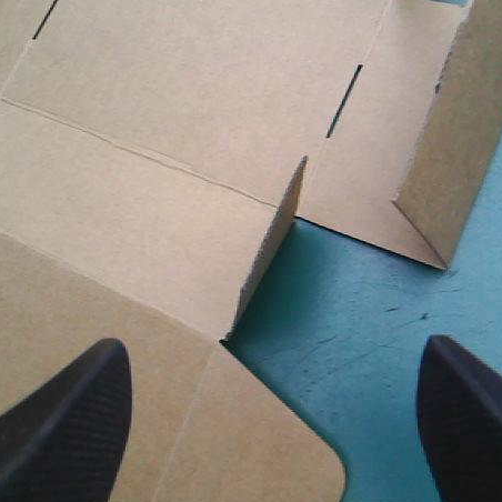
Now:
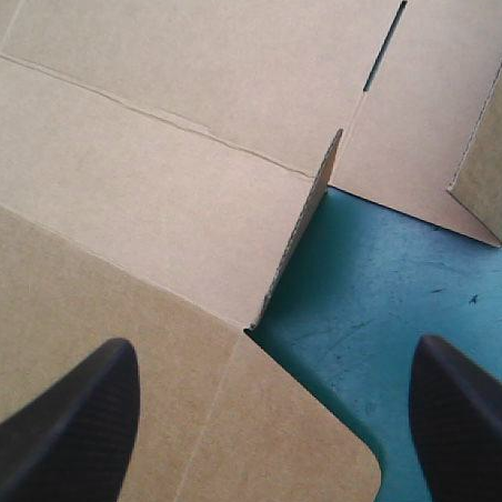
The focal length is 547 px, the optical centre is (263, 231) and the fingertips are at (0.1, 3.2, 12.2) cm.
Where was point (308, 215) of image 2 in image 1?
[277, 237]
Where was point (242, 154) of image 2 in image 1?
[220, 189]
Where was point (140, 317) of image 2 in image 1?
[122, 330]
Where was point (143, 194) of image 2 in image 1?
[129, 221]
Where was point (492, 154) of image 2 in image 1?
[430, 178]
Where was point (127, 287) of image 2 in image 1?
[111, 303]
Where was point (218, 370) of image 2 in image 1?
[194, 379]
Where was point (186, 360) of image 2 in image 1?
[164, 370]
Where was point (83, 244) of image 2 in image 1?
[72, 264]
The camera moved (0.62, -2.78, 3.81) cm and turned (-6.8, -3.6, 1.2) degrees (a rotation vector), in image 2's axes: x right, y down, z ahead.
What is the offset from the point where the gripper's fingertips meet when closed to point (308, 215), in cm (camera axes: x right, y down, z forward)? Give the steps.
In image 1: (277, 237)
Lens distortion: small
With the camera's turn undone = (277, 237) rotated by (6.8, 3.6, -1.2) degrees = (311, 171)
Parallax in y = 171 - 215 = -44 px
Pixels from centre = 171 - 231 = -60 px
Depth = (focal length * move down - pixels from centre * move ahead) / parallax = (547 * (-2.78) - (-60) * 3.81) / (-44) = (-1520.66 - (-228.6)) / (-44) = -1292.06 / (-44) = 29.4 cm
Right of the camera = (x - centre x) * depth / focal length = (308 - 263) * 29.4 / 547 = 2.4 cm
Down from the camera = (y - centre y) * depth / focal length = (215 - 231) * 29.4 / 547 = -0.9 cm
Offset = (right, down, depth) - fingertips = (2.4, -0.9, 29.4) - (0.1, 3.2, 12.2) = (2.3, -4.1, 17.2) cm
Is that point where the fingertips would close? no
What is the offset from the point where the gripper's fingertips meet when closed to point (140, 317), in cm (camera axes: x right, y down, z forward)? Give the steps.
In image 1: (122, 330)
Lens distortion: small
With the camera's turn undone = (122, 330) rotated by (6.8, 3.6, -1.2) degrees = (161, 266)
Parallax in y = 266 - 317 = -51 px
Pixels from centre = 266 - 231 = 35 px
Depth = (focal length * move down - pixels from centre * move ahead) / parallax = (547 * (-2.78) - 35 * 3.81) / (-51) = (-1520.66 - 133.35) / (-51) = -1654.01 / (-51) = 32.4 cm
Right of the camera = (x - centre x) * depth / focal length = (140 - 263) * 32.4 / 547 = -7.3 cm
Down from the camera = (y - centre y) * depth / focal length = (317 - 231) * 32.4 / 547 = 5.1 cm
Offset = (right, down, depth) - fingertips = (-7.3, 5.1, 32.4) - (0.1, 3.2, 12.2) = (-7.4, 1.9, 20.2) cm
Is that point where the fingertips would close? no
